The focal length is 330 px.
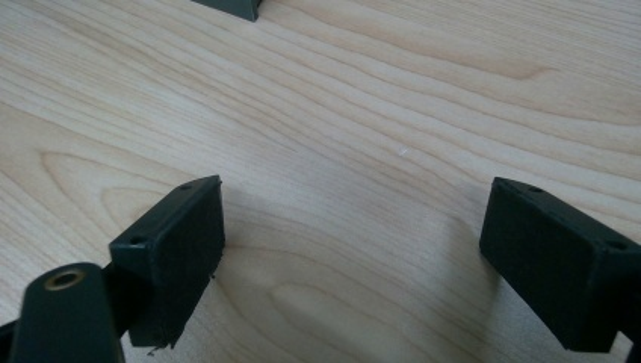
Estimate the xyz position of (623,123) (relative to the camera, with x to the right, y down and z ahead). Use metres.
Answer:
(0.116, -0.023, 0.124)

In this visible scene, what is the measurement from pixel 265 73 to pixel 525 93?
10.6 cm

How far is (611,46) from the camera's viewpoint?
0.470 ft

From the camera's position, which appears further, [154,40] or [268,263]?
[154,40]

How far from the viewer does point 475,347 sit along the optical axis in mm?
90

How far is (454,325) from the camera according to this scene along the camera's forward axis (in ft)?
0.302

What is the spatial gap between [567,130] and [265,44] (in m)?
0.127

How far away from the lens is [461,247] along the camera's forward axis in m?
0.102

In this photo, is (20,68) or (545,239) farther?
(20,68)

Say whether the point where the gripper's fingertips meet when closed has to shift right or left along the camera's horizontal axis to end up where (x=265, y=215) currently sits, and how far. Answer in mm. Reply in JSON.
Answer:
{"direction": "left", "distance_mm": 27}

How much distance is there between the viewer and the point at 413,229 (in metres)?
0.105

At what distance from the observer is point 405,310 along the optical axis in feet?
0.309

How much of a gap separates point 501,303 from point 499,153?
0.053 meters

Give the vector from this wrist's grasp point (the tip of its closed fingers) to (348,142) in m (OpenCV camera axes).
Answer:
(0.002, -0.023, 0.008)

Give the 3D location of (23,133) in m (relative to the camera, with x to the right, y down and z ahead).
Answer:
(-0.113, -0.018, 0.124)

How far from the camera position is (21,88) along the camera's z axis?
0.135m

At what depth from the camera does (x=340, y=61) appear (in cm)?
14.0

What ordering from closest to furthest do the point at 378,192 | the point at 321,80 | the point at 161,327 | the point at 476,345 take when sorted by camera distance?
the point at 161,327, the point at 476,345, the point at 378,192, the point at 321,80

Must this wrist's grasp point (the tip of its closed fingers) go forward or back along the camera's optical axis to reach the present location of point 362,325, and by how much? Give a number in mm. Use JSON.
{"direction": "back", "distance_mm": 20}

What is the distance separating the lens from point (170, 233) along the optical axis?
64 millimetres

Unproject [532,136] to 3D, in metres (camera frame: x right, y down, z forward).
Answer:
(0.080, -0.017, 0.121)

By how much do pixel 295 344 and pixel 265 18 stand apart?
0.452 ft

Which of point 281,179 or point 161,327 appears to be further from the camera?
point 281,179

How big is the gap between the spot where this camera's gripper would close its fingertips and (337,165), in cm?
1.5

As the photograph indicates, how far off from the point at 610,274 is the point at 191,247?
8.1 cm

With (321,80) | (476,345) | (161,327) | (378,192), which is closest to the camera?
(161,327)

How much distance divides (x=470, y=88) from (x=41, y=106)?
173mm
